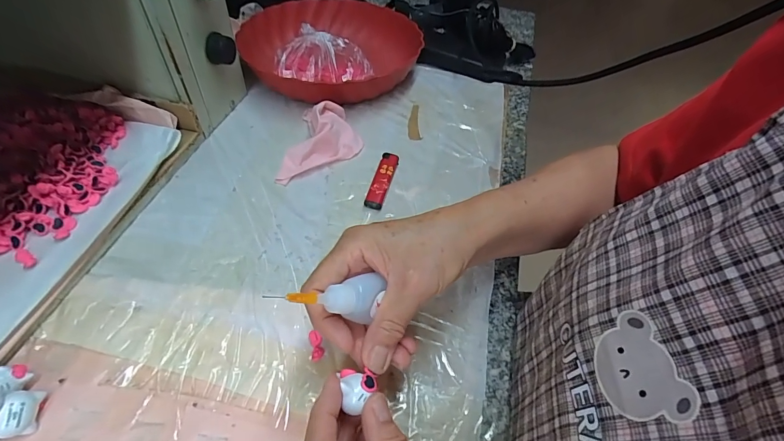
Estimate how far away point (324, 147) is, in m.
0.393
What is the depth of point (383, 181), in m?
0.389
